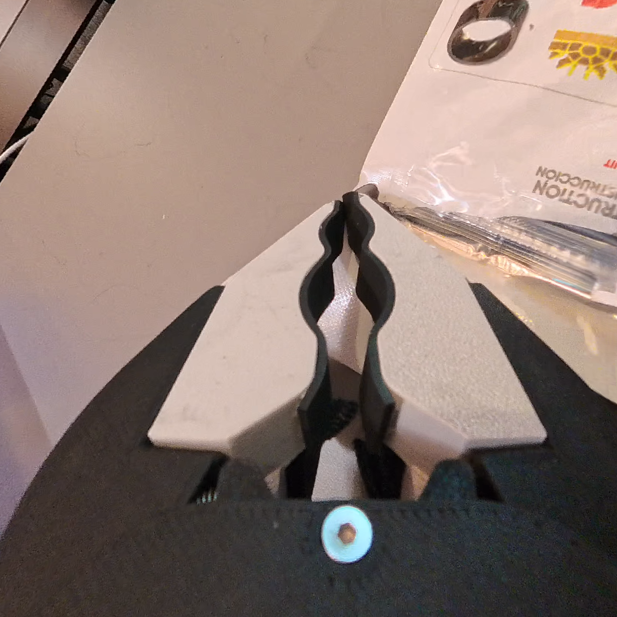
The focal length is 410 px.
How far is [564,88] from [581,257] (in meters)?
0.051

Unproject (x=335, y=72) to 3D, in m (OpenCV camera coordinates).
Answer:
(0.011, -0.097, 0.154)

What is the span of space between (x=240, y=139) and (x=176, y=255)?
2.39 inches

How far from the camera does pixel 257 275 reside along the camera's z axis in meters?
0.100

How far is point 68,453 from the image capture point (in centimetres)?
7.0

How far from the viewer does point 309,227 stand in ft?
0.378

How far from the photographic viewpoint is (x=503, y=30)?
11.7 centimetres

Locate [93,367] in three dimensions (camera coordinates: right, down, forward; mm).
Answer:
(-102, 26, 214)

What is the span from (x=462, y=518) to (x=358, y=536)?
13 millimetres

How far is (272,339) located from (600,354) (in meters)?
0.087

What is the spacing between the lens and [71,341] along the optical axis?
0.225 metres

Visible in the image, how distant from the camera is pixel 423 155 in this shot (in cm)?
13.0

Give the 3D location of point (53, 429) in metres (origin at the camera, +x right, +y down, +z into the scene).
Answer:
(-0.123, 0.056, 0.225)

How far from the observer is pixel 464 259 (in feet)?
0.396

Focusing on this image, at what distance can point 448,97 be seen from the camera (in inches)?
5.00

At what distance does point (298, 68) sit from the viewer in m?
0.164
